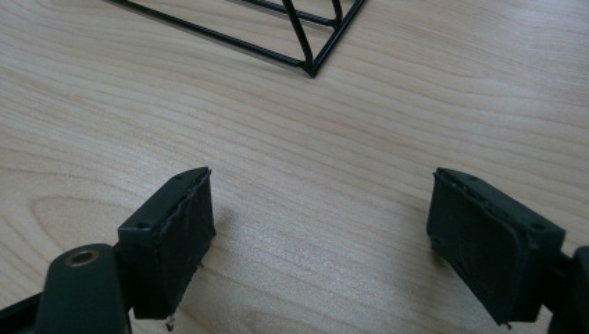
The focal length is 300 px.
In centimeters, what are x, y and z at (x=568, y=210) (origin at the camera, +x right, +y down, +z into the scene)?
(9.9, 1.5, 10.8)

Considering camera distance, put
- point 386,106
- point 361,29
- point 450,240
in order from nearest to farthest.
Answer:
point 450,240 < point 386,106 < point 361,29

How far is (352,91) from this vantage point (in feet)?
0.44

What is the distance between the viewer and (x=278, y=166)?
0.384 ft

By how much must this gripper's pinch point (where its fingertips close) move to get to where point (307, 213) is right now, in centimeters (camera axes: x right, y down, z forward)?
(-0.4, 0.8, -0.5)

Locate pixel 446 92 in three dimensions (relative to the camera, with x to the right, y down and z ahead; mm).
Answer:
(69, -34, 134)

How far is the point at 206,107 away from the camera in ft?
0.43

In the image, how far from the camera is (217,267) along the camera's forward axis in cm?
9.9

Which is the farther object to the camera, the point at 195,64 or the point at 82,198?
the point at 195,64

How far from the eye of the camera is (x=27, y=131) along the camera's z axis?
0.412 feet

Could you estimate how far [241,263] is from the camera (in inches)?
3.93

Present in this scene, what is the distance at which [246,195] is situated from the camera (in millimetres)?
111

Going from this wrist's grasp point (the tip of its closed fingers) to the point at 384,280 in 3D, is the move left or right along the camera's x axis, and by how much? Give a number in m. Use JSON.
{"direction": "right", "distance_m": 0.020}

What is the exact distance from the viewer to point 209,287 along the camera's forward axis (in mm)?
96

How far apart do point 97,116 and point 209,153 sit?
54mm

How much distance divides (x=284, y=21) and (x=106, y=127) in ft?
0.33

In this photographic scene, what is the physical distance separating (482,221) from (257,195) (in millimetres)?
71

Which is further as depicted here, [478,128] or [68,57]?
[68,57]

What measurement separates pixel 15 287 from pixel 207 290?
6.2 cm

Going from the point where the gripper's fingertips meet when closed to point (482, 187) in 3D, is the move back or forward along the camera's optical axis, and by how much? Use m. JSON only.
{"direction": "back", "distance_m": 0.036}

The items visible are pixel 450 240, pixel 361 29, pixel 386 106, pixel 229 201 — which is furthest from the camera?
pixel 361 29

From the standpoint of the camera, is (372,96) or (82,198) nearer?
(82,198)

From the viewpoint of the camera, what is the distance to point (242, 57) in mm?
145

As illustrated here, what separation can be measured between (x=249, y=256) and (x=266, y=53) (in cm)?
9.4

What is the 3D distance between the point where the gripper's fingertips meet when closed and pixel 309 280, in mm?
32

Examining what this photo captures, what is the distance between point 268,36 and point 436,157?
0.10 m

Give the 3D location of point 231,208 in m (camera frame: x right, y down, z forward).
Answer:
(-0.022, 0.015, 0.109)
